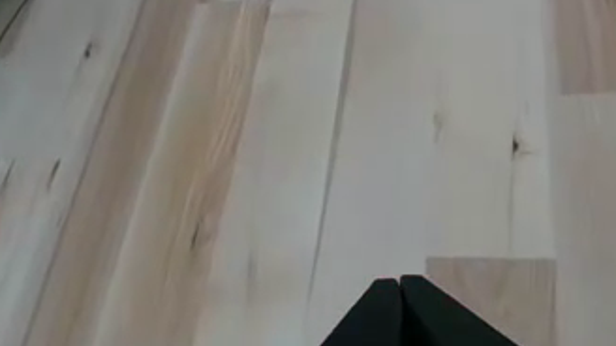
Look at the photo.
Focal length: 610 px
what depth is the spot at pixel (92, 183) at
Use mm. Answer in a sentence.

The spot at pixel (92, 183) lies at roughly 292 mm from the camera.

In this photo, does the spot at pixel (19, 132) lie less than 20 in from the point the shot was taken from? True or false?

True

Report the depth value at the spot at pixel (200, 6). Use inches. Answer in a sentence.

In camera coordinates, the spot at pixel (200, 6) has a depth of 13.4 in.

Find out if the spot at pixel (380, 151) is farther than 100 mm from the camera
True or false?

True

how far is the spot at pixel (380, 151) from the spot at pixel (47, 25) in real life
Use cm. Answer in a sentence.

As the crow flies, the spot at pixel (47, 25) to the spot at pixel (380, 151) is 22.4 cm.

